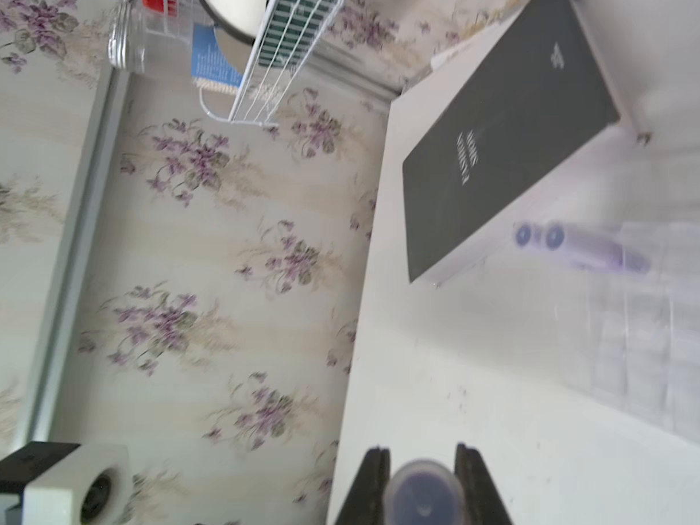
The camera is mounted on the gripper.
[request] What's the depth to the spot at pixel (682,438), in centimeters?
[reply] around 20.3 centimeters
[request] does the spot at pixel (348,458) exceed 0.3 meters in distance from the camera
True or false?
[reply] true
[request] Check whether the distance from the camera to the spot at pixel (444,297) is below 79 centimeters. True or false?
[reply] true
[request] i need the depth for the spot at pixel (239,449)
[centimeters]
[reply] around 65.8 centimeters
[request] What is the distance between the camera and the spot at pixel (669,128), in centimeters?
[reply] around 23.1 centimeters
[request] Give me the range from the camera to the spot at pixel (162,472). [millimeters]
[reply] around 623 millimeters
